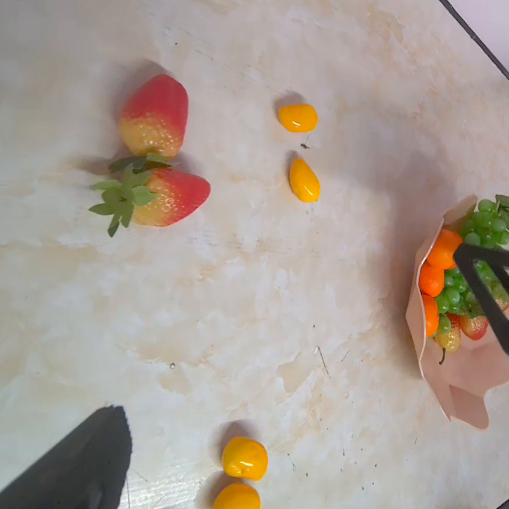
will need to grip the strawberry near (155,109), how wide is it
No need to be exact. 0.04 meters
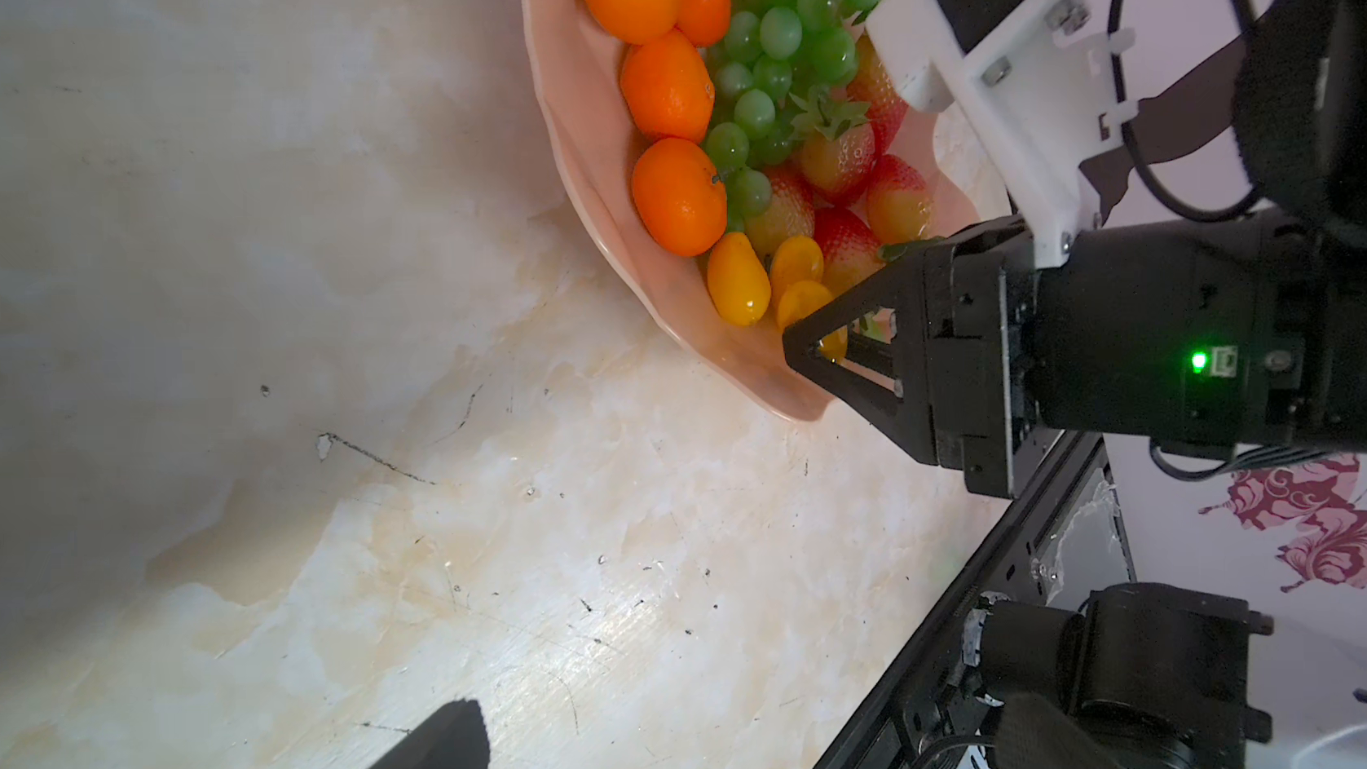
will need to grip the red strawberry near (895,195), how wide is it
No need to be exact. 0.03 meters
